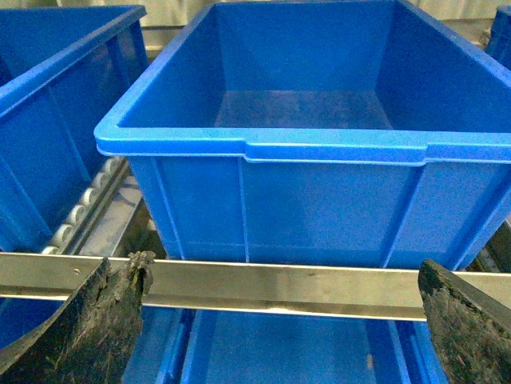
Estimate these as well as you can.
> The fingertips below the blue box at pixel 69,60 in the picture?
Yep
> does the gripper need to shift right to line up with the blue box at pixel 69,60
Nope
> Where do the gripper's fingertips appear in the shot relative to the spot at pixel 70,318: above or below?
Above
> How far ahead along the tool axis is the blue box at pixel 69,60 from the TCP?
34.4 centimetres
